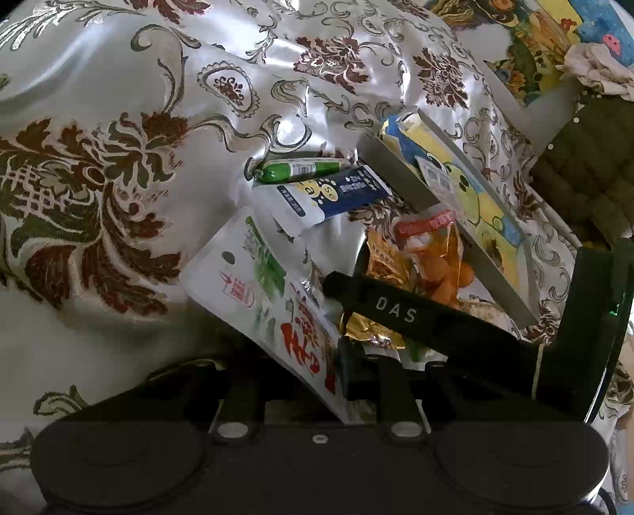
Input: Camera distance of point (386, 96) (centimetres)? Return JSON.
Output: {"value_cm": 44.8}
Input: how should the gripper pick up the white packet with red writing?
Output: pinch it gently by an edge
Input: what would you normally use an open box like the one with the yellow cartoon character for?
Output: it's normally used for holding and storing small things.
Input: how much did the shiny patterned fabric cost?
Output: i can't tell the price of the fabric from a photo.
